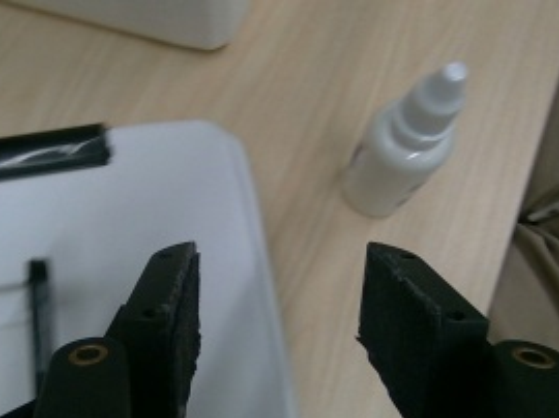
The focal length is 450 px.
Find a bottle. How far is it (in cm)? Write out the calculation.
Position in the image: (406, 152)
Endpoints: (384, 112), (438, 166)
Span in pixels = sqrt((438 - 384)^2 + (166 - 112)^2) = 76 px
True span ≈ 2.7 cm
Distance from the camera = focal length * true span / span in pixels = 450 * 2.7 / 76 = 16.0 cm
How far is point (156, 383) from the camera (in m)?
0.074
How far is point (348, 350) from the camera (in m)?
0.189
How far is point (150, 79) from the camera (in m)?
0.225
